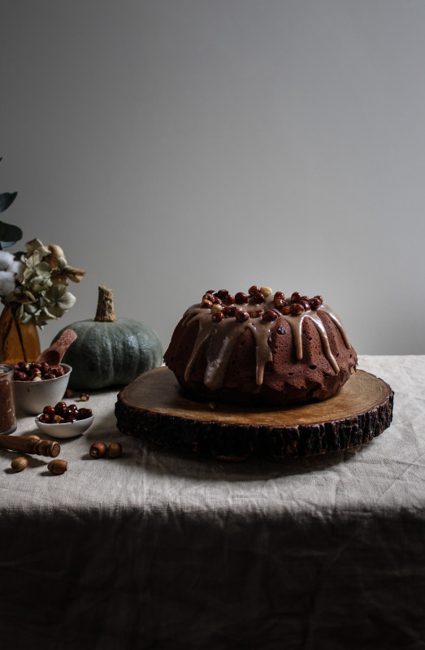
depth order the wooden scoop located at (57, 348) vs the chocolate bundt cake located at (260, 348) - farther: The wooden scoop.
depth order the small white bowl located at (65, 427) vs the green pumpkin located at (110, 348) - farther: The green pumpkin.
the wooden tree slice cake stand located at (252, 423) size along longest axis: 11.4 inches.
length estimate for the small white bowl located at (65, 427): 2.3 inches.
